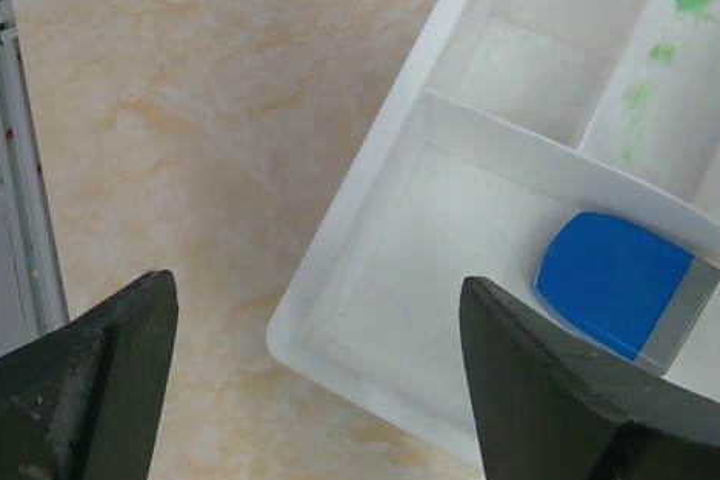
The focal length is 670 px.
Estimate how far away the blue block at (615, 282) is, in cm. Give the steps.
Actual size ≈ 5.3 cm
Edges: (550, 246), (692, 325)
Size in pixels = √((692 − 550)² + (325 − 246)²) = 162 px
Depth = focal length × actual size / size in pixels = 670 × 5.3 / 162 = 21.9 cm
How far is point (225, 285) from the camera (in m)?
0.48
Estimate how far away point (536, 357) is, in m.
0.10
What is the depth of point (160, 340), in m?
0.14
